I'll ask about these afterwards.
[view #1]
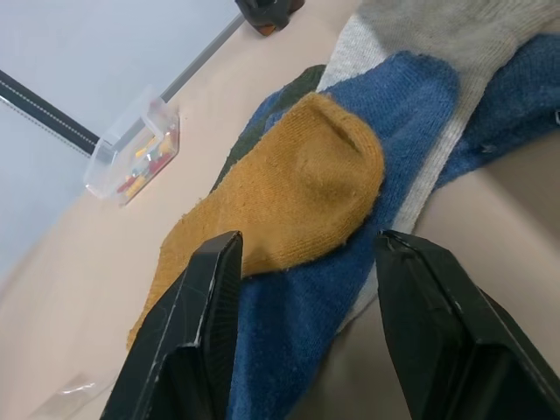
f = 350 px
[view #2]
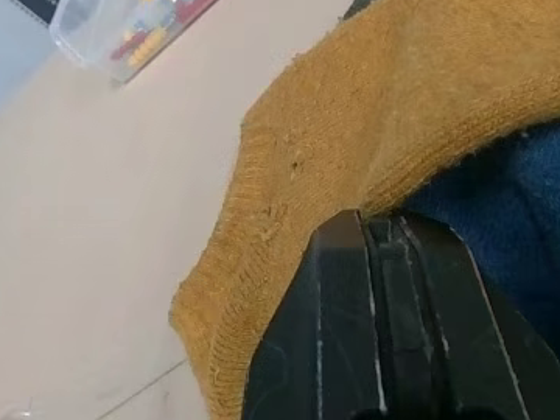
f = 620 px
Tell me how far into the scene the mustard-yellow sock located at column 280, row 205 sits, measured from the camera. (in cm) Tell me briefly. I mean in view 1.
Its depth is about 13 cm.

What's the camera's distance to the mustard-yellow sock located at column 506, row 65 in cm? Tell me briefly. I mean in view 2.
Its depth is about 9 cm.

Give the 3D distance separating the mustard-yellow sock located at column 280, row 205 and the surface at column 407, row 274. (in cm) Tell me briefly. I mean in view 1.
Somewhere around 6 cm.

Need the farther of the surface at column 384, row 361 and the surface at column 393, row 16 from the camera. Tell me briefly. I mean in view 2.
It would be the surface at column 393, row 16.

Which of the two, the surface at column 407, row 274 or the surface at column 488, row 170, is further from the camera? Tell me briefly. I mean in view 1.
The surface at column 488, row 170 is deeper.

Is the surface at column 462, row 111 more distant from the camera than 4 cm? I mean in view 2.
Yes

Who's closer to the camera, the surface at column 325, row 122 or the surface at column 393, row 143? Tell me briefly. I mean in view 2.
The closer one is the surface at column 393, row 143.

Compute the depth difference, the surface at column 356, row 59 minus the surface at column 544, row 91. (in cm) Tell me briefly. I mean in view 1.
Depth difference is 5 cm.

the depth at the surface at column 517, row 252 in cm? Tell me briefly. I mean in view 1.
Approximately 9 cm.

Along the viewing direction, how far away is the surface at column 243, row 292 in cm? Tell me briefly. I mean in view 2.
13 cm or so.

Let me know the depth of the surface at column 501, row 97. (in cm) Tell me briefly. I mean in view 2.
It's about 8 cm away.

